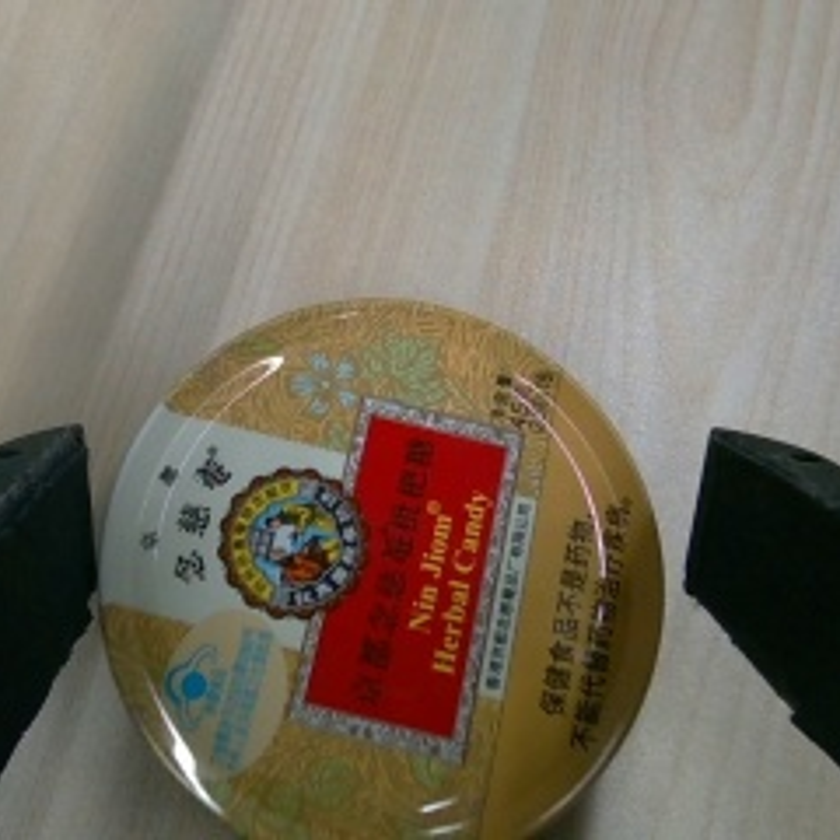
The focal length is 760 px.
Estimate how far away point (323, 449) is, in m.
0.097
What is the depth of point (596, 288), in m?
0.129
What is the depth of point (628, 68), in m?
0.139
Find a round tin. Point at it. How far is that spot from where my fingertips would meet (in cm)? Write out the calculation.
Where the fingertips would meet: at (390, 470), depth ≈ 11.4 cm
Round tin: at (383, 589), depth ≈ 9.3 cm
Forward = object depth − fingertip depth = 9.3 − 11.4 = -2.1 cm
Right of the fingertips ≈ -0.3 cm
Down from the fingertips ≈ 1.3 cm
Straight-line distance = √(forward² + right² + down²) = √((-2.1)² + (-0.3)² + 1.3²) = 2.5 cm
